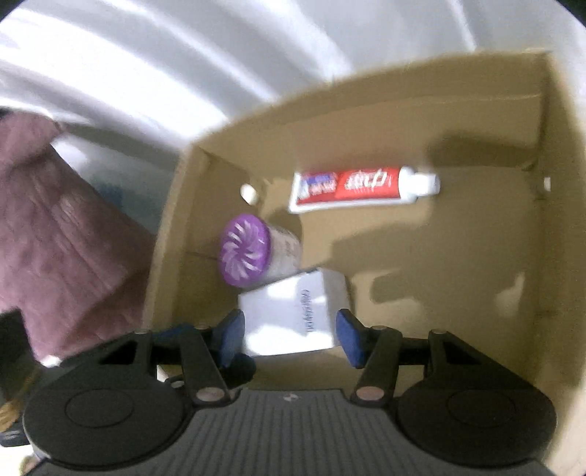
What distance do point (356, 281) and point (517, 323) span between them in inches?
5.61

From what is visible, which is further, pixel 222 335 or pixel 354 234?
pixel 354 234

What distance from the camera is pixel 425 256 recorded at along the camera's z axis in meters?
0.202

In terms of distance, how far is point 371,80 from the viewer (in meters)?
0.143

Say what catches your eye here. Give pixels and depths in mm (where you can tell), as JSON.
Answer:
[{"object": "purple-lidded tub", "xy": [245, 253], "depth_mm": 247}, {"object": "carton", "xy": [476, 256], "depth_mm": 177}, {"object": "white box", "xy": [293, 315]}]

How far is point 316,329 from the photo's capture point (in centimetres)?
19.7

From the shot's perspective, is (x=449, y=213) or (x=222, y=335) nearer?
(x=222, y=335)

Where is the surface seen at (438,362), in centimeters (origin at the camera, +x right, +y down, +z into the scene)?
(3.9, 3.1, 6.6)

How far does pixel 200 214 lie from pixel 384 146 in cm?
20.7

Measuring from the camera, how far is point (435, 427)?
43mm

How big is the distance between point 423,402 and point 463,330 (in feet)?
0.512

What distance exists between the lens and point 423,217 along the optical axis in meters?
0.206

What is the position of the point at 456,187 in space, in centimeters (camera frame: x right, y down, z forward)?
(12.6, -5.1, 19.2)

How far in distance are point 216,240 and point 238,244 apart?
0.059 meters

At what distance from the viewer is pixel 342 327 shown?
117 millimetres

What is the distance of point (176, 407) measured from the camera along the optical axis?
0.048 meters

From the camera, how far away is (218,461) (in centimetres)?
3.7

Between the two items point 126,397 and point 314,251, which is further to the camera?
point 314,251
